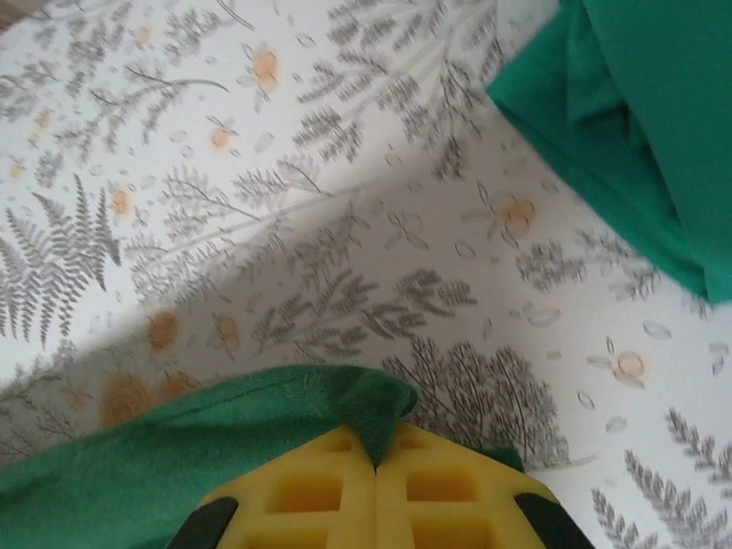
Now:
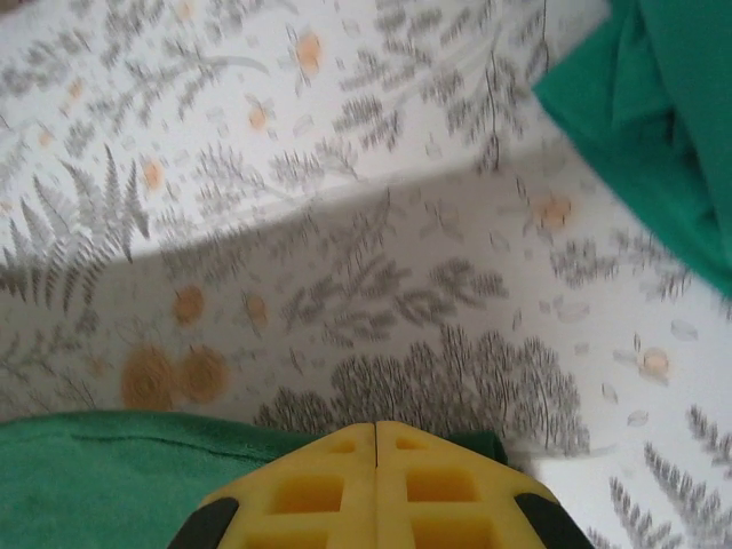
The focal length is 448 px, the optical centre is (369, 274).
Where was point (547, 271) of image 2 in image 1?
[514, 276]
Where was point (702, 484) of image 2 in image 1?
[687, 490]
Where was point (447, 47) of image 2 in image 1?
[401, 54]
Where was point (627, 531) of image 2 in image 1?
[613, 543]
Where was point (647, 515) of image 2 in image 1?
[633, 526]
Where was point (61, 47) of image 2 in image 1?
[27, 79]
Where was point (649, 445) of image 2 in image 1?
[629, 452]
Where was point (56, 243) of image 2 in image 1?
[31, 274]
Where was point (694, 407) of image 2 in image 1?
[673, 410]
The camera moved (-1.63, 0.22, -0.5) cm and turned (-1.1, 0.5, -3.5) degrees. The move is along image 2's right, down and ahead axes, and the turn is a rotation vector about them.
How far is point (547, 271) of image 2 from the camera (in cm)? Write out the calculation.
In image 1: (514, 276)
Lens distortion: small
Corrected for the turn = (514, 276) rotated by (1.1, -0.5, 3.5) degrees = (510, 276)
Disparity in x = 510 − 547 = -37 px
Pixels from centre = 510 − 369 = 141 px
Depth = (focal length × move right − pixels from centre × move ahead) ÷ disparity = (448 × (-1.63) − 141 × (-0.5)) ÷ (-37) = (-730.24 − (-70.5)) ÷ (-37) = -659.74 ÷ (-37) = 17.8 cm
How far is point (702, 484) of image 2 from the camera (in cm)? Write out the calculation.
In image 1: (687, 490)
Lens distortion: small
Corrected for the turn = (687, 490) rotated by (1.1, -0.5, 3.5) degrees = (665, 497)
Disparity in x = 665 − 702 = -37 px
Pixels from centre = 665 − 369 = 296 px
Depth = (focal length × move right − pixels from centre × move ahead) ÷ disparity = (448 × (-1.63) − 296 × (-0.5)) ÷ (-37) = (-730.24 − (-148)) ÷ (-37) = -582.24 ÷ (-37) = 15.7 cm
